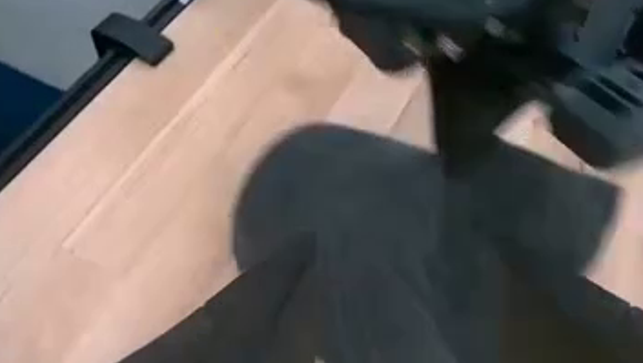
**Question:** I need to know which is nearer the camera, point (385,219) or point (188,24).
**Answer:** point (385,219)

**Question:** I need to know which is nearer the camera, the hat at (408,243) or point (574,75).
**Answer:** point (574,75)

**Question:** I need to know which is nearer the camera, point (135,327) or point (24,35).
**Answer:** point (135,327)

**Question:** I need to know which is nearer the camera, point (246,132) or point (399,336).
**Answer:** point (399,336)

